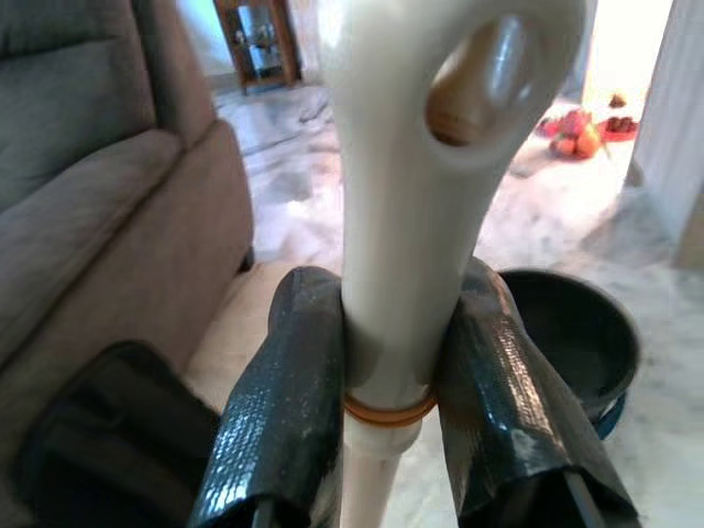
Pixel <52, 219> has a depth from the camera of 79.9 cm.
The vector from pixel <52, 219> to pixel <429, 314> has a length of 91.4 cm.
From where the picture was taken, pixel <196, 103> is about 102.8 cm away.
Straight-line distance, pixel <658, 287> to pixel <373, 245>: 125.3 cm.
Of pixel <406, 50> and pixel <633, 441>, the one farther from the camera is pixel <633, 441>.
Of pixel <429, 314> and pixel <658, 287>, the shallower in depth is pixel <429, 314>.
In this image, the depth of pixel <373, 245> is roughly 7.1 cm.
